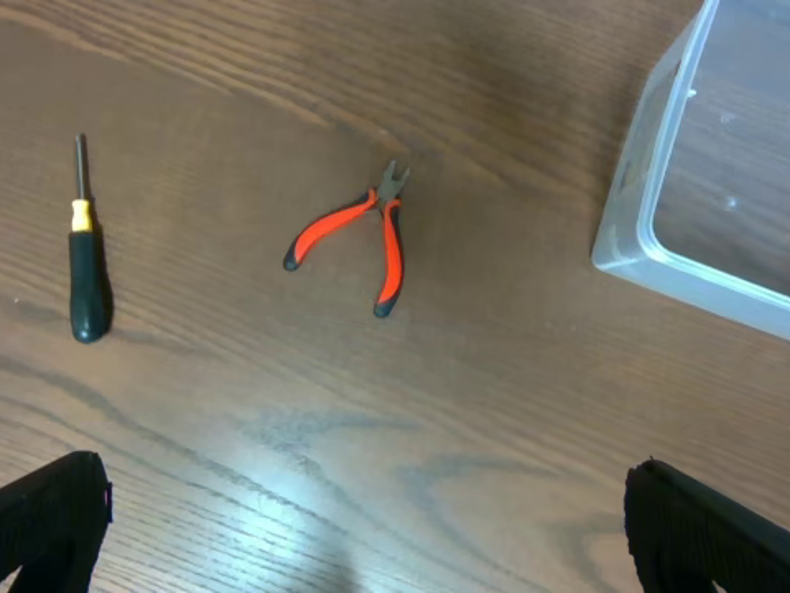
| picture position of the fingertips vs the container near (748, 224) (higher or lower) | Lower |
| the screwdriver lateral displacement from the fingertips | Left 18.9 centimeters |
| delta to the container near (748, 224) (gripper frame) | Right 27.3 centimeters, down 4.9 centimeters, forward 29.6 centimeters |
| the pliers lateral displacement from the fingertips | Right 0.9 centimeters |
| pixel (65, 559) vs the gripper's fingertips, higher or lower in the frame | Lower |
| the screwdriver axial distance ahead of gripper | 25.7 centimeters |
